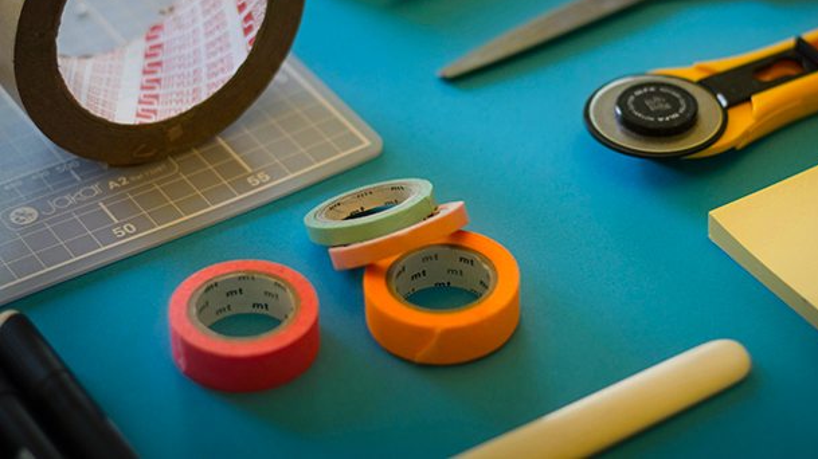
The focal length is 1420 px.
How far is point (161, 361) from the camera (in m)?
0.422
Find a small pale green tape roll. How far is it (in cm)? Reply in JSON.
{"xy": [370, 212], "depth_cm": 47.1}
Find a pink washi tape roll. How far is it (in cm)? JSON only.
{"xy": [250, 349], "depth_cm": 40.7}
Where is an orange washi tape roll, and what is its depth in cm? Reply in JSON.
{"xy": [443, 325], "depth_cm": 41.2}
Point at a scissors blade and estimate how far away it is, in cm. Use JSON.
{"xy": [578, 12], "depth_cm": 54.5}
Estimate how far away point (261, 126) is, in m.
0.503
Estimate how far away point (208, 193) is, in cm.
47.4
